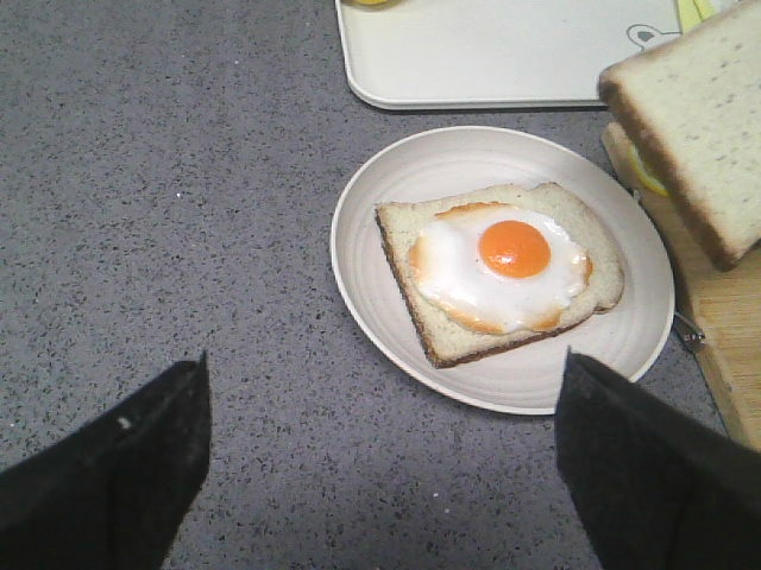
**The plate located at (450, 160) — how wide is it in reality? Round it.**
20 cm

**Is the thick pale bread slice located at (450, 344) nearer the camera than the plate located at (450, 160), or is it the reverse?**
the thick pale bread slice

